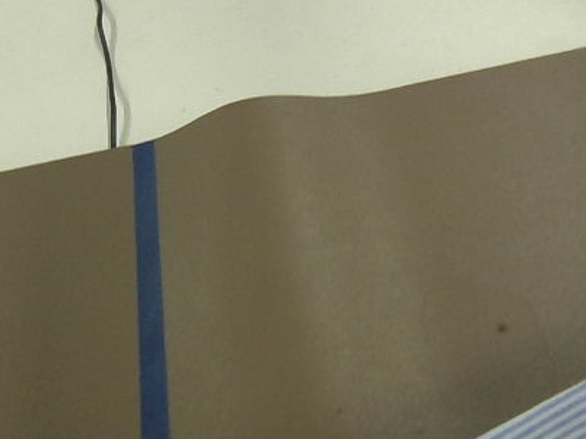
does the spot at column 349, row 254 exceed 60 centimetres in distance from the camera no
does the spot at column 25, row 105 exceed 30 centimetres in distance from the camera yes
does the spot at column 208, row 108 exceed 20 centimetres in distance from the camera yes
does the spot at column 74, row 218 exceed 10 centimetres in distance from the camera yes
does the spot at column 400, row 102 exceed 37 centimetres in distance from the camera no
